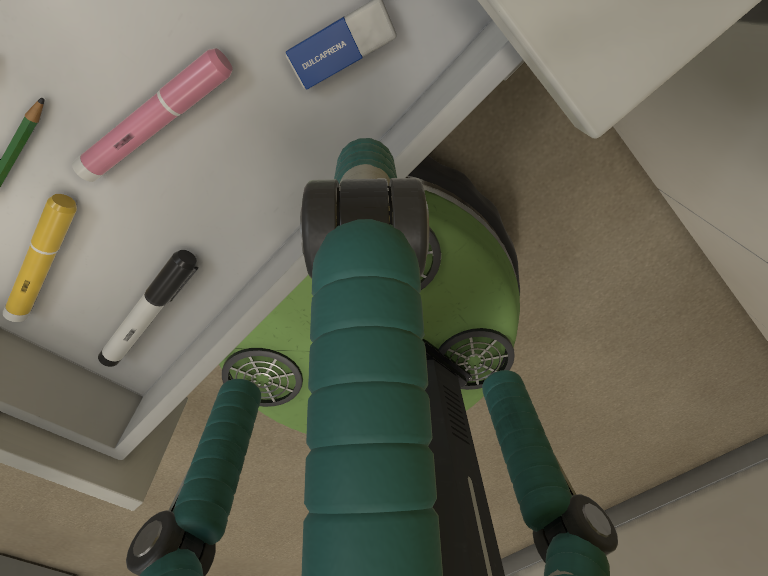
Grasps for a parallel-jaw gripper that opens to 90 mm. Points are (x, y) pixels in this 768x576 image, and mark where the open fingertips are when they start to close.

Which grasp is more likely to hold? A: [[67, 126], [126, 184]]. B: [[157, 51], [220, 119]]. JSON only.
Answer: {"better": "B", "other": "off_balance"}

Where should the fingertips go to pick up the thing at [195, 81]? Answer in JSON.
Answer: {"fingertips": [[127, 88], [176, 143]]}

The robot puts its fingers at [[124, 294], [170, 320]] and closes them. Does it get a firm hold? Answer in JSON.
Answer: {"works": true}

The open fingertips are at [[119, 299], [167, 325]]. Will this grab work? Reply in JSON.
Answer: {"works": true}

